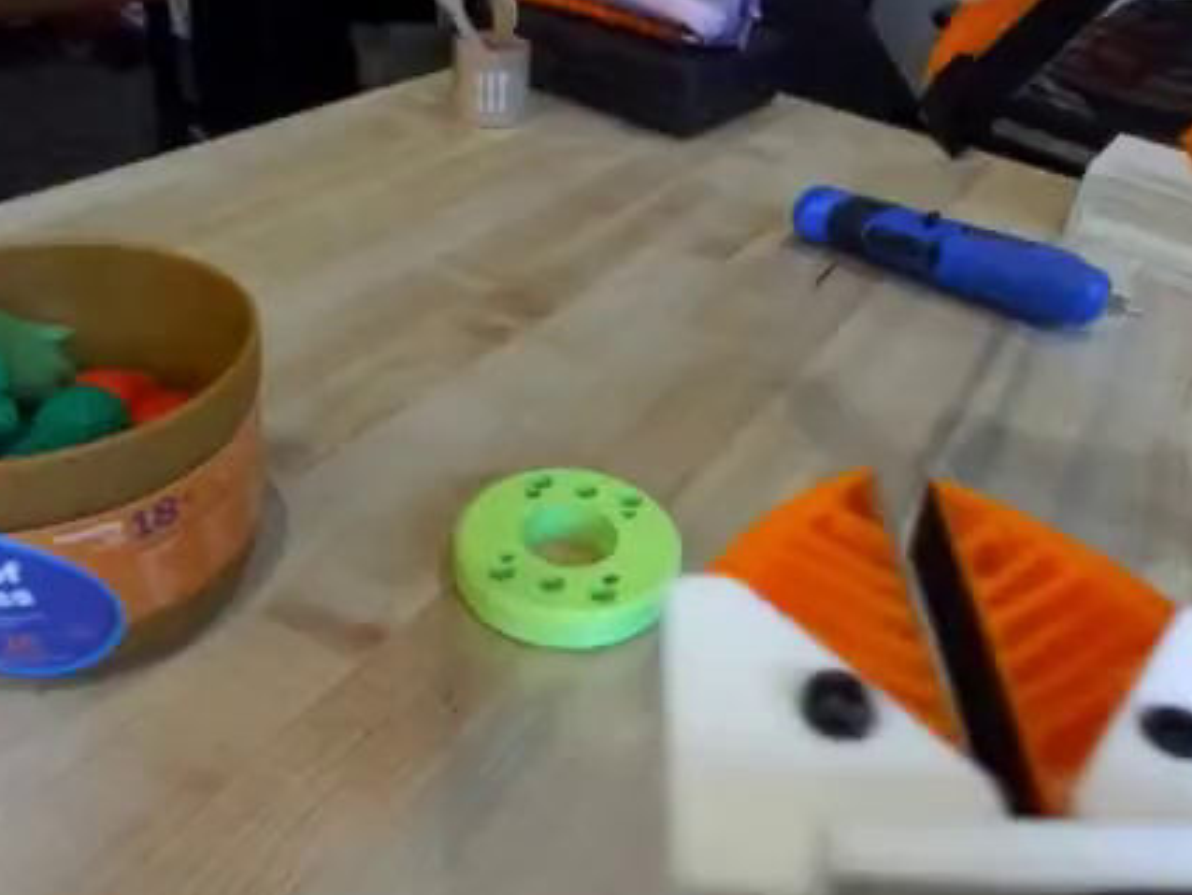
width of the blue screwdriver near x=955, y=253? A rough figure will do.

5 centimetres.

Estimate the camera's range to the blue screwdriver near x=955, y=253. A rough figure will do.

66 centimetres.

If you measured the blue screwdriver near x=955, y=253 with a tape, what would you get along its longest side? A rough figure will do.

21 centimetres.

